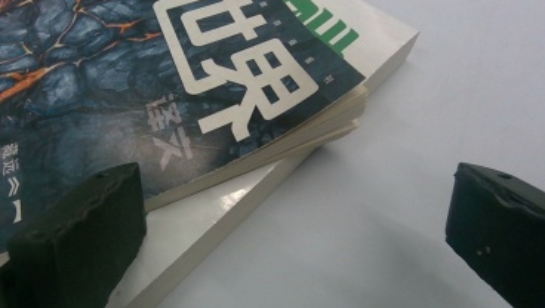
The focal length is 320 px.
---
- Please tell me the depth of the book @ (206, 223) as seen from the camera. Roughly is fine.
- 10 cm
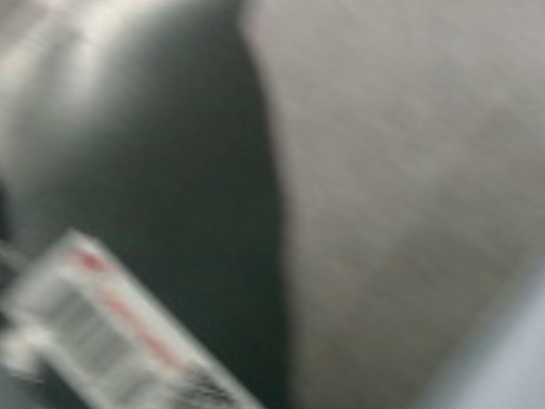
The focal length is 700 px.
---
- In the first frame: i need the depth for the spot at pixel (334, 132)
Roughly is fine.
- 12 cm
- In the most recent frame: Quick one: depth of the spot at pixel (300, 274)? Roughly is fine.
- 11 cm
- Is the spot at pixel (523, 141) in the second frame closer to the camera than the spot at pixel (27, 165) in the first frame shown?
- Nope
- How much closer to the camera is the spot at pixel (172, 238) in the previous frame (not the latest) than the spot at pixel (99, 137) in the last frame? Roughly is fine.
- 2 cm
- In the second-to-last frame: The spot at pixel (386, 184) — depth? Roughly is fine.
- 13 cm
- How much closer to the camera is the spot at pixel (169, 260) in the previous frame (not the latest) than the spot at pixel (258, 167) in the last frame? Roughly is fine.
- 2 cm
